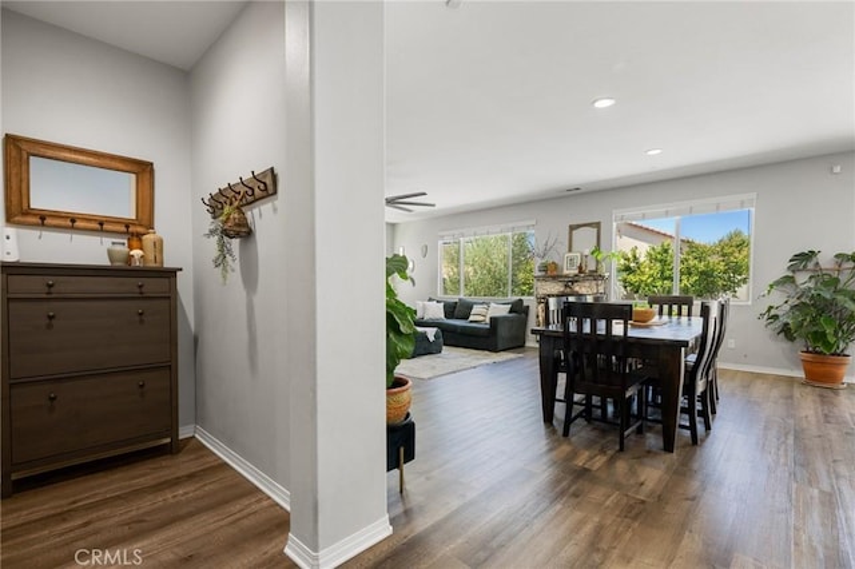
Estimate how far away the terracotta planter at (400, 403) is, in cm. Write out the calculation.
Edges: (399, 375), (399, 424)
Physical size ≈ 24.1 cm
Size in pixels = 424 - 375 = 49 px
Focal length ≈ 390 px
Distance from the camera = focal length * physical size / size in pixels = 390 * 24.1 / 49 = 191.8 cm
